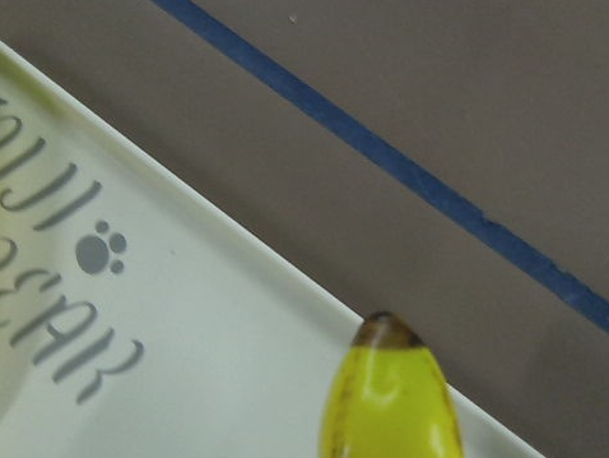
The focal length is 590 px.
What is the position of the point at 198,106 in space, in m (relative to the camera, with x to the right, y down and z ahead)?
(-0.042, -0.048, 0.235)

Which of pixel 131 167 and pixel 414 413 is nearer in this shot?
pixel 414 413

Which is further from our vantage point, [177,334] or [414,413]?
[177,334]

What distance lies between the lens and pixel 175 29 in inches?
9.46

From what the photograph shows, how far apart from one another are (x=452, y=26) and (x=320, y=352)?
14.0 cm

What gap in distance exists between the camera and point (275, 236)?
0.226 meters

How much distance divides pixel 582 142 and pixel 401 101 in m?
0.073

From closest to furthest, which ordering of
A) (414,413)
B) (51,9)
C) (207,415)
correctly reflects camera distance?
(414,413) < (207,415) < (51,9)

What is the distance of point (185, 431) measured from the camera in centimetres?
21.6

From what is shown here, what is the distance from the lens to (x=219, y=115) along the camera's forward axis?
0.769ft

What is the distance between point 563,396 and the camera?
213 millimetres

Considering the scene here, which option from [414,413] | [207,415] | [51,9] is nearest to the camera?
[414,413]

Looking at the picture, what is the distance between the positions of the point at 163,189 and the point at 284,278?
0.058m

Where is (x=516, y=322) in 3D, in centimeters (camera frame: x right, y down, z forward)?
(7.9, 3.5, 21.8)

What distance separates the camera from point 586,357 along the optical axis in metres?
0.215

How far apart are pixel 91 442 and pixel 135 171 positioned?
0.098 metres

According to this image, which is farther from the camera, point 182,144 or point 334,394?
point 182,144

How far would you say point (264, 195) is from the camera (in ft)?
0.750

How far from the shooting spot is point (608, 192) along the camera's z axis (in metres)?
0.223

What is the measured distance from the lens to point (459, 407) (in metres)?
0.208

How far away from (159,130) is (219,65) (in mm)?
35

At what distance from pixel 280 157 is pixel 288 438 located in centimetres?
10.3

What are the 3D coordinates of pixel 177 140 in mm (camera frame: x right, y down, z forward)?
(-49, -34, 233)
